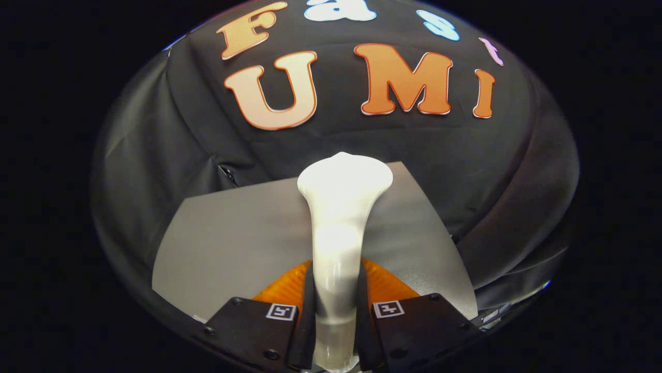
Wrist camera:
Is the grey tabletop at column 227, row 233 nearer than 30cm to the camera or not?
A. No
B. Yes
B.
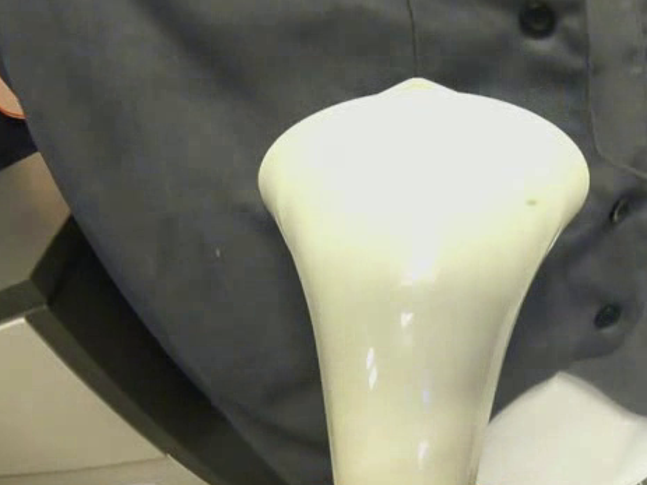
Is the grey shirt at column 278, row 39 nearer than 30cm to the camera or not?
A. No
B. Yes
B.
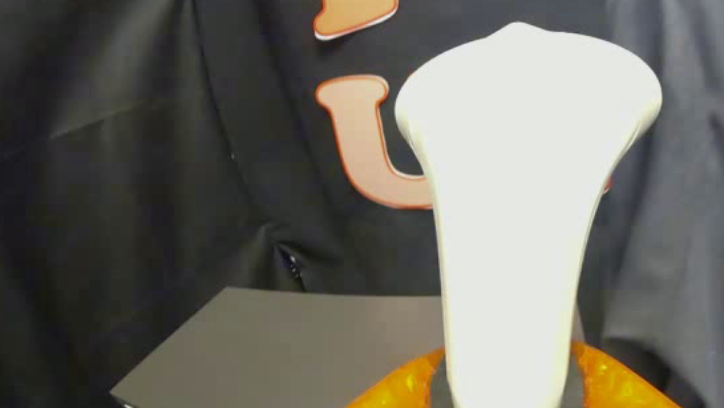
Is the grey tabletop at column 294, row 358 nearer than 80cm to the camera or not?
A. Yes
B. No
A.
